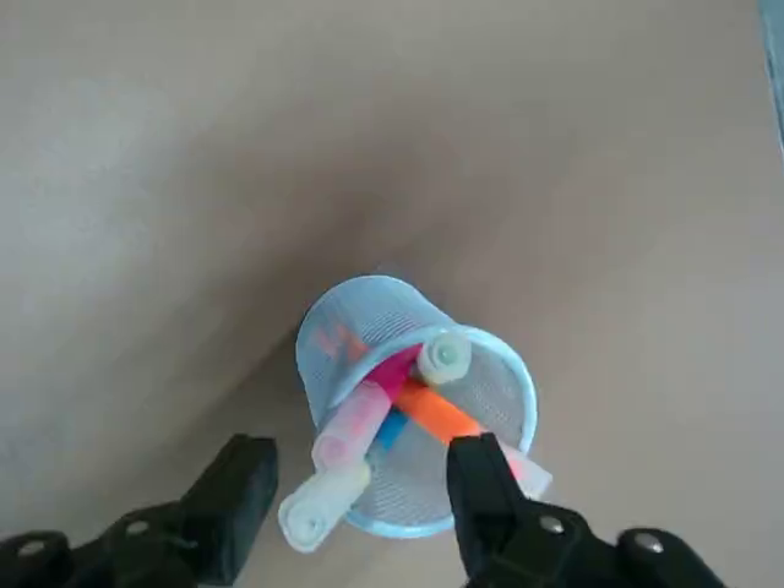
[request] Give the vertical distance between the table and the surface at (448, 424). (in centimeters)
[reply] 8.1
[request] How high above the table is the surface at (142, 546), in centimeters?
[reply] 15.8
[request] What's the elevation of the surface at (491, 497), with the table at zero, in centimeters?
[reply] 16.2
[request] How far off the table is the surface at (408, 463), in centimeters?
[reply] 6.4
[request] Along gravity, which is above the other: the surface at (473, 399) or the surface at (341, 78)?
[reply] surface at (473, 399)
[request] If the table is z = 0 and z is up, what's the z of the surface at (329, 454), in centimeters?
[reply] 11.5
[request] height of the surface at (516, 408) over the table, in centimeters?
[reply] 8.8
